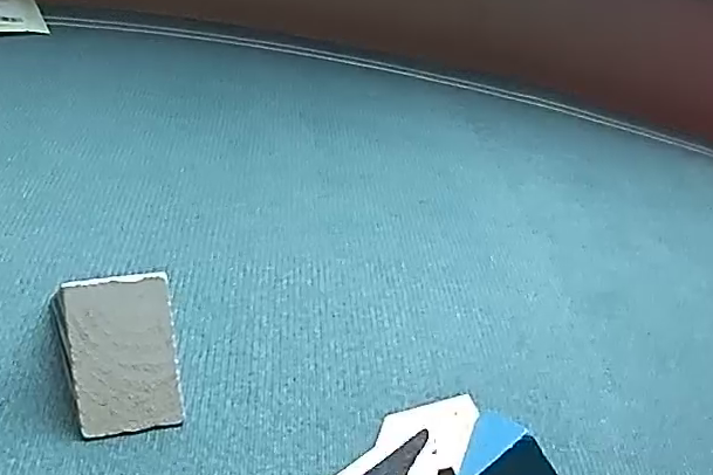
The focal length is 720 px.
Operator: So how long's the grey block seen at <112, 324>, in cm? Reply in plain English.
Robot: Lengthwise, the grey block seen at <112, 324> comes in at around 4.3 cm.
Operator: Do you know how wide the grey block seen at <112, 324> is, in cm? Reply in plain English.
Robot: The real-world width of the grey block seen at <112, 324> is close to 3.1 cm.
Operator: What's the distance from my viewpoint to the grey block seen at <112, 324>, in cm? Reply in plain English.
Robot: In this image, the depth of the grey block seen at <112, 324> is roughly 19.6 cm.
